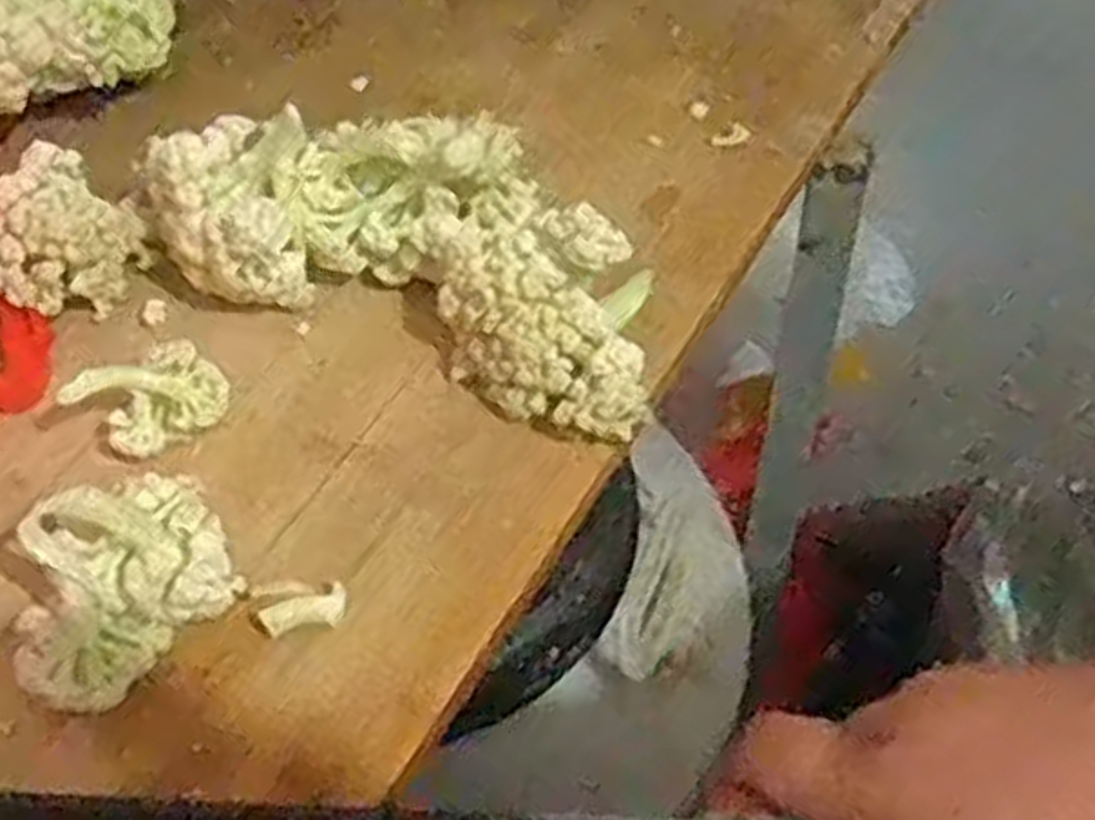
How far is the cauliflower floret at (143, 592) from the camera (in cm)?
46.4
